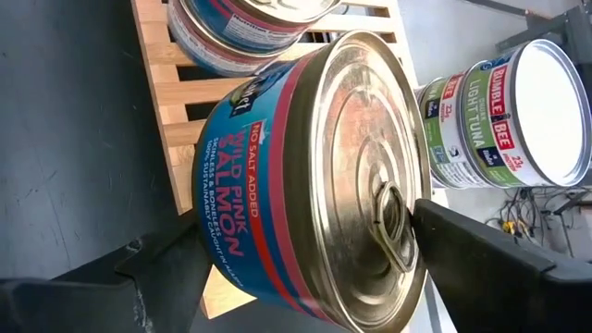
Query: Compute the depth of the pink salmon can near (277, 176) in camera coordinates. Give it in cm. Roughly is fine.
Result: about 7 centimeters
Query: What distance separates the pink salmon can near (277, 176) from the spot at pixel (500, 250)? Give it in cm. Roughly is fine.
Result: about 5 centimeters
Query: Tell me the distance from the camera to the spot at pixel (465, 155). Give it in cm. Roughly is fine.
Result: about 18 centimeters
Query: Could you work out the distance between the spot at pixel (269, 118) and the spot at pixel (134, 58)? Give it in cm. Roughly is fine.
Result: about 34 centimeters
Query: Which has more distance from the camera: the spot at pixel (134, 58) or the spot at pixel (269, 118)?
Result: the spot at pixel (134, 58)
